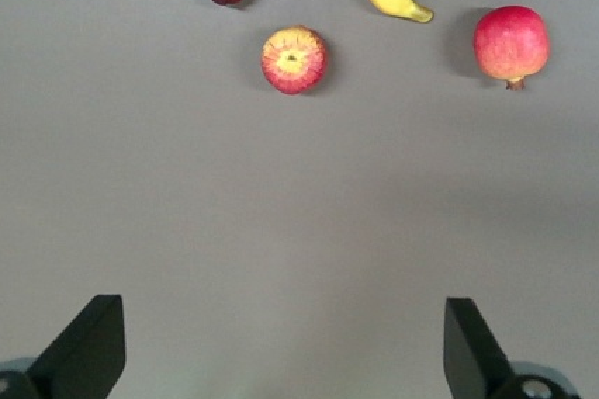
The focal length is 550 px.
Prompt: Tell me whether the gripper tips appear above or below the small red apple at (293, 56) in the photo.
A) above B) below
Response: B

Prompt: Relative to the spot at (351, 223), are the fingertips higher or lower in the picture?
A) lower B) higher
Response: A

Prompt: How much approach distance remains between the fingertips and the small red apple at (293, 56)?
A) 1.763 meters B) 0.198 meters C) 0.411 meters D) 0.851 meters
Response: C

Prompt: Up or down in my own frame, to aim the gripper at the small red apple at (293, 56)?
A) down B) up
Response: B

